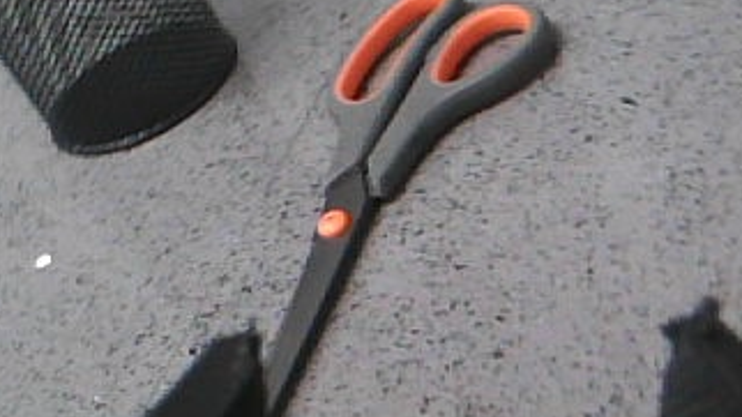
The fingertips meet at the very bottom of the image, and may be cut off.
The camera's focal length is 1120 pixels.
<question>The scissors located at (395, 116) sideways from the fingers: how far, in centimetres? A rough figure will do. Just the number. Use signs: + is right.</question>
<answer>-2</answer>
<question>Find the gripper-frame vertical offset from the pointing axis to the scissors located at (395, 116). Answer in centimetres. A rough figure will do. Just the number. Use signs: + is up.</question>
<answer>-7</answer>
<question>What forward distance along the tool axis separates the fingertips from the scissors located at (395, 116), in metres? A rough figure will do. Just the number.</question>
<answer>0.26</answer>
